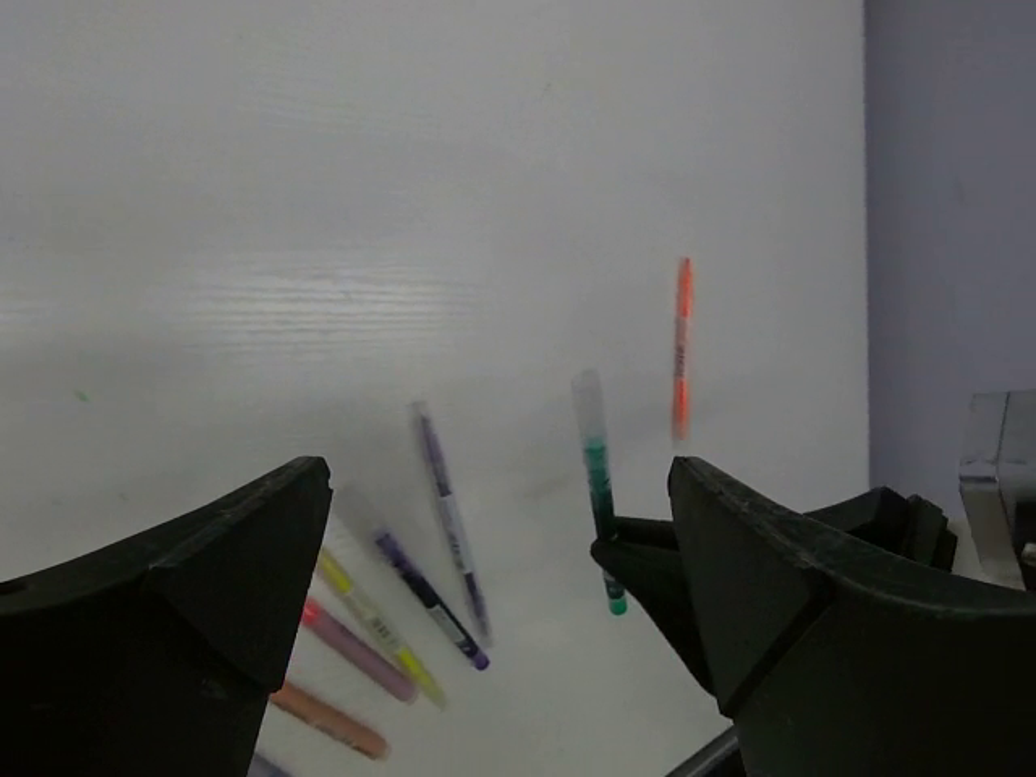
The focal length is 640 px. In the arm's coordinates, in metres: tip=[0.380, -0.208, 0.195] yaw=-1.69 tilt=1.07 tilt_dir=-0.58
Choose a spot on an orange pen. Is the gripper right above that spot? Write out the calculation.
Orange pen: pixel (685, 279)
Spot straight below the gripper: (264, 438)
Error right in the picture: about 0.307 m
Error up in the picture: about 0.109 m
Picture right, in the arm's axes = (cos(yaw), sin(yaw)) = (cos(-1.69), sin(-1.69)) = (-0.119, -0.993)
Picture up, in the arm's axes = (-sin(yaw), cos(yaw)) = (0.993, -0.119)
Move = error right * picture right + error up * picture up = 0.307 * (-0.119, -0.993) + 0.109 * (0.993, -0.119) = (0.072, -0.318) m
Target = tip + move = (0.380, -0.208) + (0.072, -0.318) = (0.452, -0.526) m
Distance to move = sqrt(0.072^2 + (-0.318)^2) = 0.326 m
Lined up (within 0.02 m)? 0.326 >= 0.02, so no
